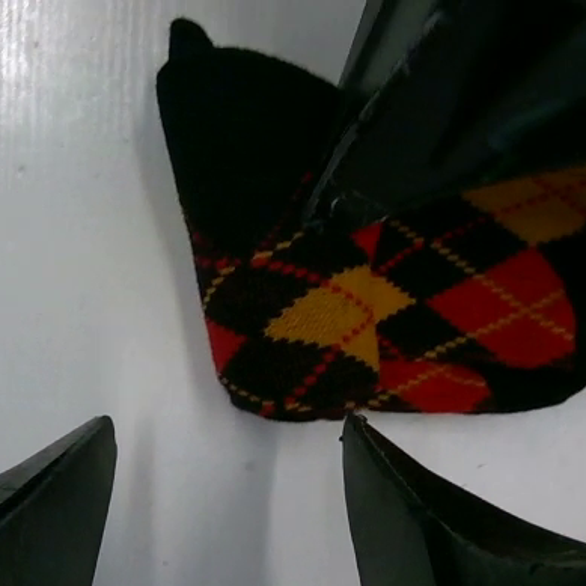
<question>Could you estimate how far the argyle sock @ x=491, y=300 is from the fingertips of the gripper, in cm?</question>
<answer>About 9.9 cm</answer>
